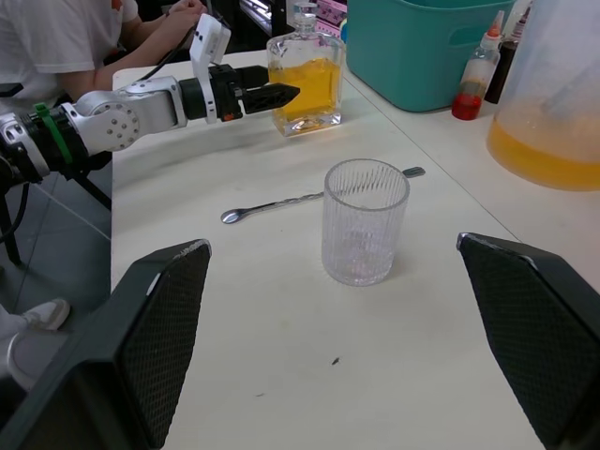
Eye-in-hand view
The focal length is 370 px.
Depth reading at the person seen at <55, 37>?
Roughly 33.5 inches
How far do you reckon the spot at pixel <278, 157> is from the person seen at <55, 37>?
Roughly 28.9 inches
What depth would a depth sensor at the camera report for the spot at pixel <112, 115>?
Roughly 15.3 inches
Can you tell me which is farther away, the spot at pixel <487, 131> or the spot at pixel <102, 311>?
The spot at pixel <487, 131>
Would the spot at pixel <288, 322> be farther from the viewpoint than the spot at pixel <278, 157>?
No
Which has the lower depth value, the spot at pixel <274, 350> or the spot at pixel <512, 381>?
The spot at pixel <512, 381>
